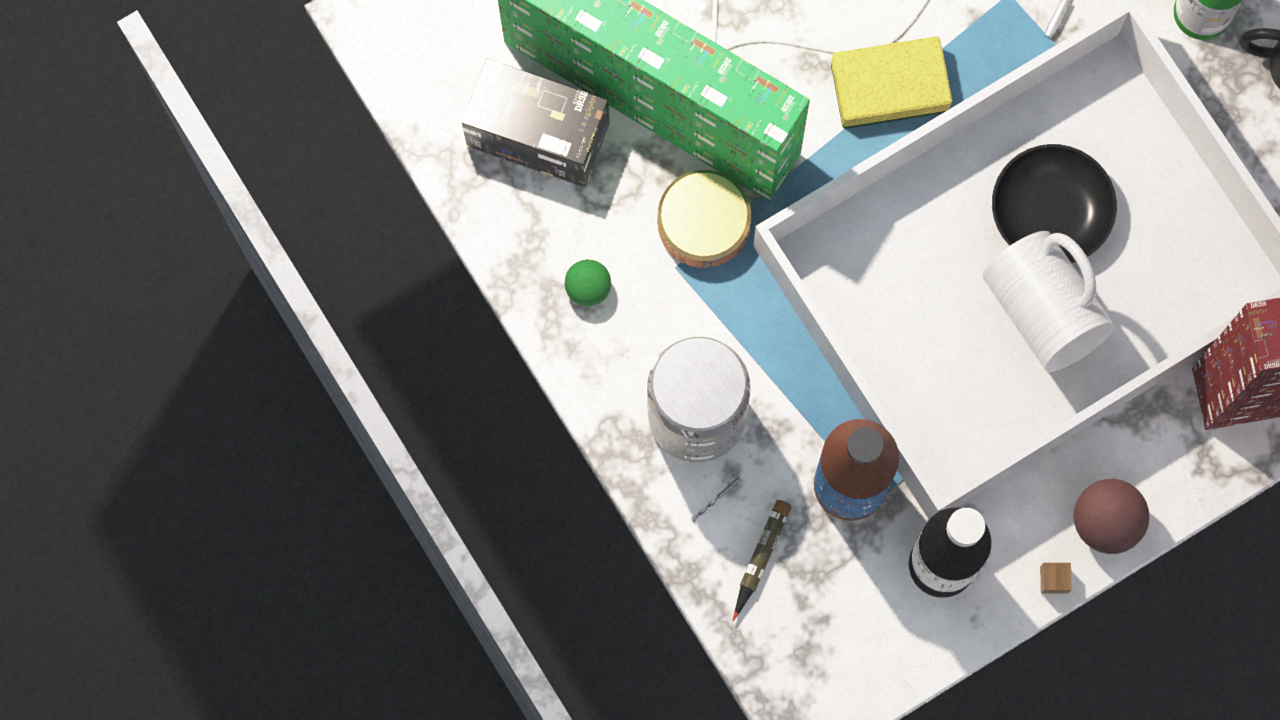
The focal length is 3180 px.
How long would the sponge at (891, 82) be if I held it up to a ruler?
0.3 feet
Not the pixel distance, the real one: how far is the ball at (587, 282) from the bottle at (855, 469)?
1.1 feet
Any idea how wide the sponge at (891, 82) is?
0.2 feet
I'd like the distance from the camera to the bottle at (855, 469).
8.8 feet
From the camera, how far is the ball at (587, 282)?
9.4 feet
